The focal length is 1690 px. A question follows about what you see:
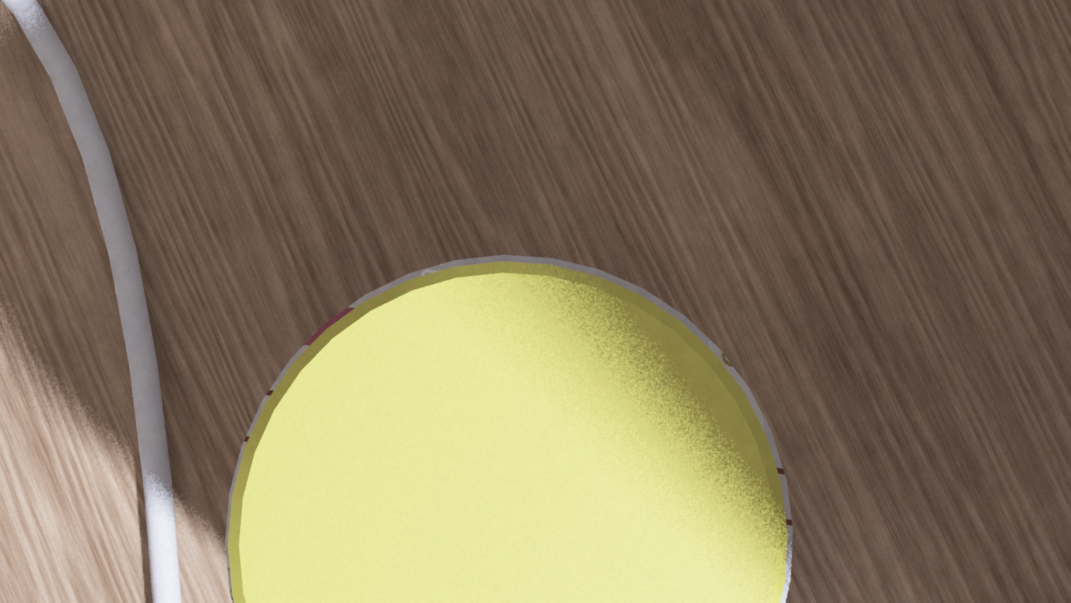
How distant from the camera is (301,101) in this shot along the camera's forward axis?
376 mm

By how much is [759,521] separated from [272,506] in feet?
0.23

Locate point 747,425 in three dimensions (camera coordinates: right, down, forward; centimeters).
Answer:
(3.1, 1.8, 25.0)

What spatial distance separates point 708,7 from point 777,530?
16.4 centimetres

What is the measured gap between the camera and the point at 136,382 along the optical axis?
36.3 cm

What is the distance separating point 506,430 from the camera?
24.9 centimetres

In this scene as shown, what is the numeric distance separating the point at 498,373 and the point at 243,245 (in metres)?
0.14

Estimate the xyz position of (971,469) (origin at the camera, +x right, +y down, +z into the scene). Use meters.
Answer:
(0.094, 0.036, 0.367)

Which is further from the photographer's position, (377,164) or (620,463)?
(377,164)

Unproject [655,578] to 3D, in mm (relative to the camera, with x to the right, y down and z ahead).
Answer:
(18, 40, 247)

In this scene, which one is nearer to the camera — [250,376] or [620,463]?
[620,463]

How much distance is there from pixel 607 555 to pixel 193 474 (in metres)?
0.15

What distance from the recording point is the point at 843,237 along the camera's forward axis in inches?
14.69

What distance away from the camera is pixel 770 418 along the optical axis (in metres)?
0.37

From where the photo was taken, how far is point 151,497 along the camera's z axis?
36.0 centimetres

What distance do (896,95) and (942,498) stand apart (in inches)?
3.52

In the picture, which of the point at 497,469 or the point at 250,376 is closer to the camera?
the point at 497,469

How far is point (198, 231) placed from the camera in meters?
0.37

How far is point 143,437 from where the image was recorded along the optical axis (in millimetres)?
362

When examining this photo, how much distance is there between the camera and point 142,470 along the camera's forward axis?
362mm

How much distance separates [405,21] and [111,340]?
0.10 metres
